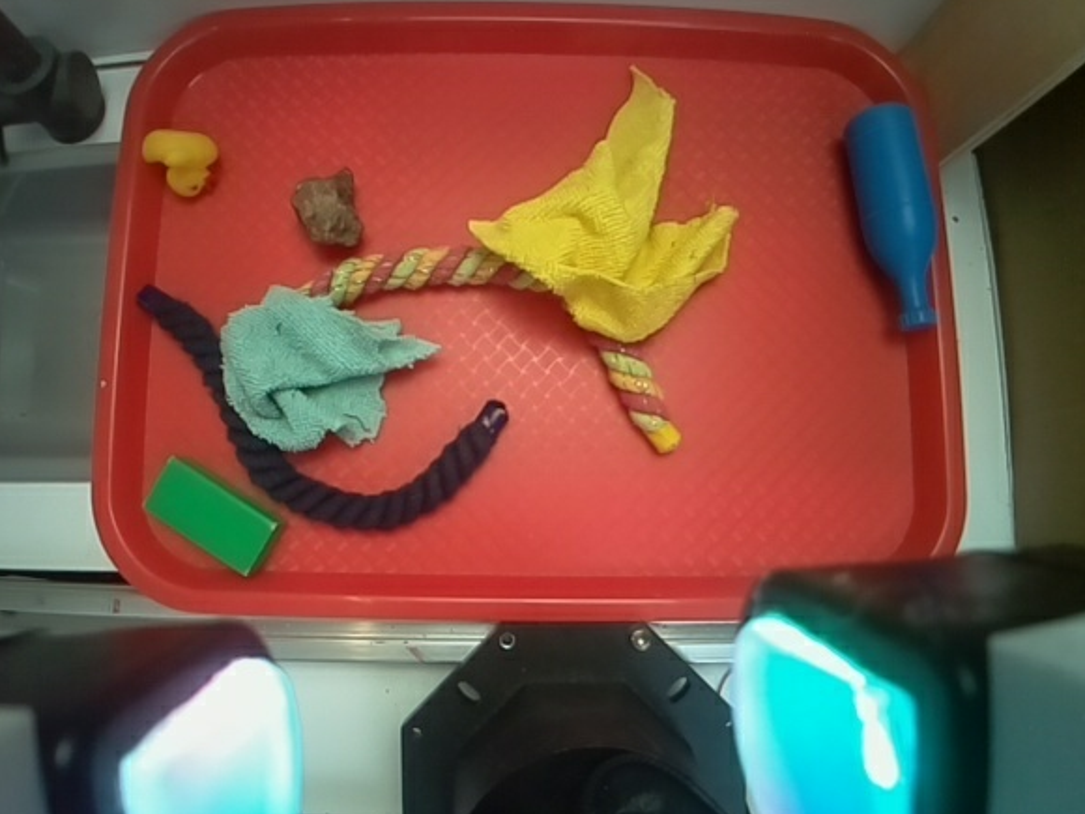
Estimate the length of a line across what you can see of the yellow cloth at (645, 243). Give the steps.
True size ~ 8.1 cm
Endpoints: (574, 168), (693, 293)
Size in pixels = sqrt((693 - 574)**2 + (293 - 168)**2) = 173 px
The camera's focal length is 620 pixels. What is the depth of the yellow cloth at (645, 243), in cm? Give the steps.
Distance from the camera = focal length * true size / size in pixels = 620 * 8.1 / 173 = 29.0 cm
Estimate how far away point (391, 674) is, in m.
0.285
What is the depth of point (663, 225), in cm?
29.5
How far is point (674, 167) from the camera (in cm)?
30.7
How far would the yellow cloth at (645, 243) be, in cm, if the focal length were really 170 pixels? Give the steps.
Distance from the camera = focal length * true size / size in pixels = 170 * 8.1 / 173 = 8.0 cm
